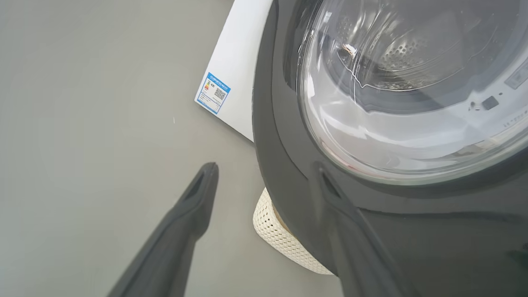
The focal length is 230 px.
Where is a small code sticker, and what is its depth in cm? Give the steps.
Pixel: (214, 90)
Endpoints: (202, 87), (224, 99)
Apparent size = sqrt((224 - 202)^2 + (99 - 87)^2) = 25 px
Physical size ≈ 7.2 cm
Depth = focal length * physical size / apparent size = 230 * 7.2 / 25 = 66.2 cm
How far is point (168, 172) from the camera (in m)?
0.541
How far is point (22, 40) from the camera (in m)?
0.539
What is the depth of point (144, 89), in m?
0.639
